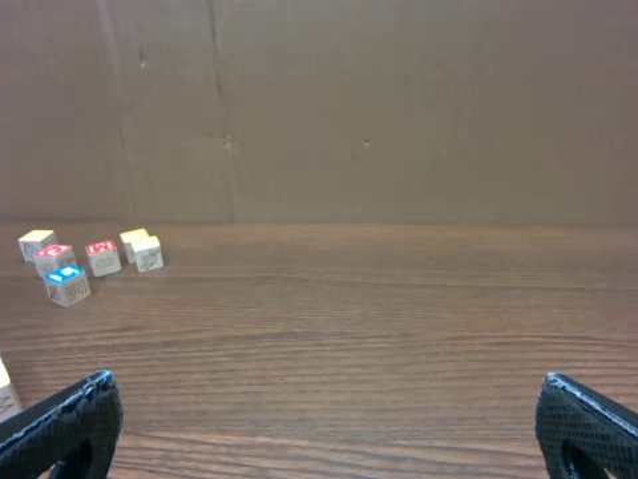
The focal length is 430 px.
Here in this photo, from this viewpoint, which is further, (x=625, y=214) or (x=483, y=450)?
(x=625, y=214)

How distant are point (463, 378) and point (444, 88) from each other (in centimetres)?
36.0

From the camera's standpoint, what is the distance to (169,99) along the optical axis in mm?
574

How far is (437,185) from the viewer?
59.5 cm

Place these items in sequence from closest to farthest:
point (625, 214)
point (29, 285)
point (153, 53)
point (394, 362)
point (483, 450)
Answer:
1. point (483, 450)
2. point (394, 362)
3. point (29, 285)
4. point (153, 53)
5. point (625, 214)

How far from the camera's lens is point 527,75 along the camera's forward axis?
20.49 inches

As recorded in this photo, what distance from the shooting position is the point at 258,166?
605mm

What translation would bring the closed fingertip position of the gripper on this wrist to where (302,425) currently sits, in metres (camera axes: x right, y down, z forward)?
(-0.013, 0.100, 0.217)

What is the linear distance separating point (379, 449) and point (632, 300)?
0.327m

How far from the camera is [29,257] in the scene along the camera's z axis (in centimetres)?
53.4

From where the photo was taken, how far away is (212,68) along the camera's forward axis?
552 millimetres

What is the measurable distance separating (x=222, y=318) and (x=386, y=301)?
0.167 meters

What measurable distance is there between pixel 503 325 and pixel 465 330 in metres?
0.039

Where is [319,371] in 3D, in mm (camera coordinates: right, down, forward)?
(1, 110, 360)

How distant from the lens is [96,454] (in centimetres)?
8.6

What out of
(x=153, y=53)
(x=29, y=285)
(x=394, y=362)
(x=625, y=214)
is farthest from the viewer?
(x=625, y=214)

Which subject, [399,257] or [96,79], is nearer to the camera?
[399,257]

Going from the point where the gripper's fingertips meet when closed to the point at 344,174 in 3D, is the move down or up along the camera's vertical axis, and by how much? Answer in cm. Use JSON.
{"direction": "up", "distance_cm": 12.4}

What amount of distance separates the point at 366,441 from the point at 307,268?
248 mm

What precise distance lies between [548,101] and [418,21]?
0.192m

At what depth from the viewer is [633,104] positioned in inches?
20.61

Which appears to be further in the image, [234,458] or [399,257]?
[399,257]

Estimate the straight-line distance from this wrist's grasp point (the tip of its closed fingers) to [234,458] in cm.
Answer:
23.2

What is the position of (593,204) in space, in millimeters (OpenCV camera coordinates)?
(381, -49, 588)

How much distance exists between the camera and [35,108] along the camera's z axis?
1.960 feet

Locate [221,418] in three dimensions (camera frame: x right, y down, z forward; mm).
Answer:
(-72, 132, 320)

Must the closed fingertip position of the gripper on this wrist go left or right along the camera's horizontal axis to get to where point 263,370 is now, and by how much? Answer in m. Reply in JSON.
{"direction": "left", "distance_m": 0.047}
